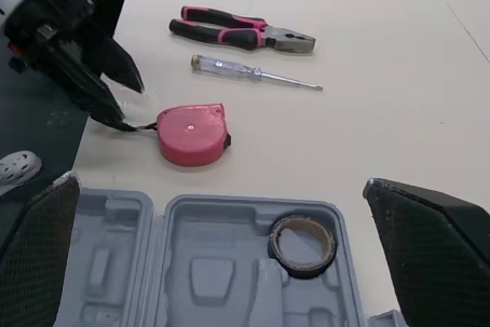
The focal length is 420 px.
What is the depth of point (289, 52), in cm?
46.8
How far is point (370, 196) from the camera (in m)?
0.104
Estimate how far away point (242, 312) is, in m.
0.255
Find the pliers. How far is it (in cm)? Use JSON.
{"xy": [250, 33], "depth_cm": 46.0}
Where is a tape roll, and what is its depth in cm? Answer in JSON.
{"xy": [303, 271], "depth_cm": 26.2}
